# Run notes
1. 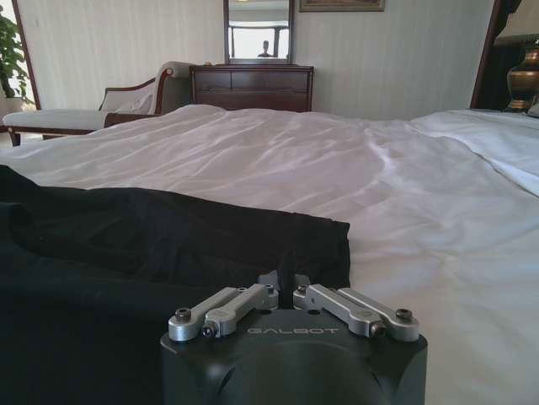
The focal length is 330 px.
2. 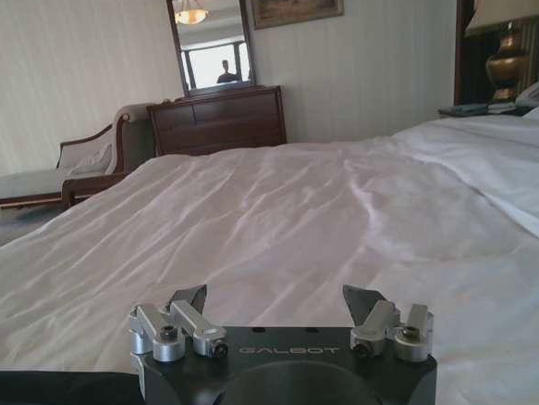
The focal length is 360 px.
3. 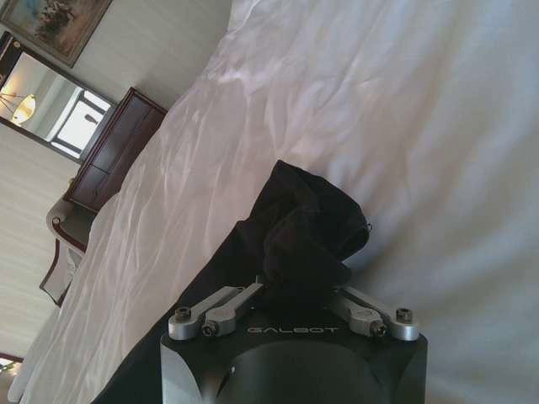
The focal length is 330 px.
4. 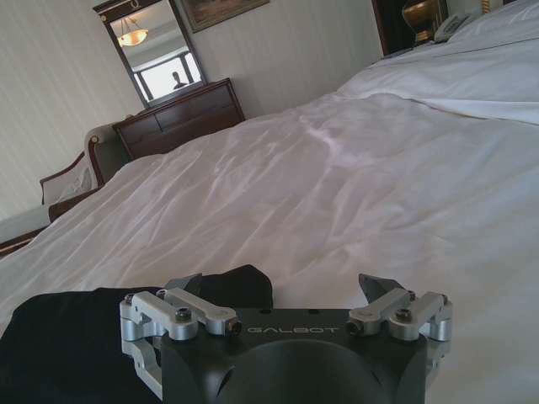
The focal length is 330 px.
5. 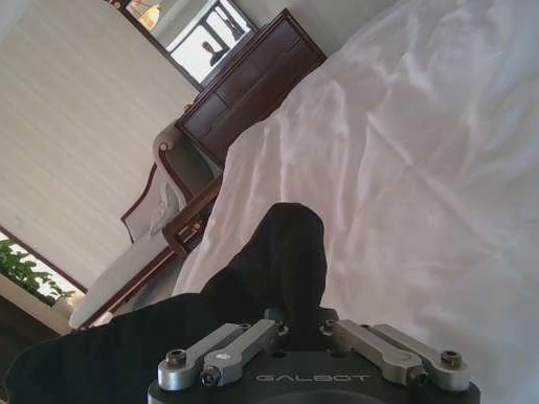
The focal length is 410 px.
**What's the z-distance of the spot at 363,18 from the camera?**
That's 329.0 centimeters.

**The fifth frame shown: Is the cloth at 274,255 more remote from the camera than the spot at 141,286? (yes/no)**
no

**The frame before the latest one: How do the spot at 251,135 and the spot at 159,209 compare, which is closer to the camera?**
The spot at 159,209 is nearer the lens.

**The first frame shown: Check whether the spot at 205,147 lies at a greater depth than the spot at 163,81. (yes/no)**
no

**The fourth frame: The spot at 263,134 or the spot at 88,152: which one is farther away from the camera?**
Looks like the spot at 88,152.

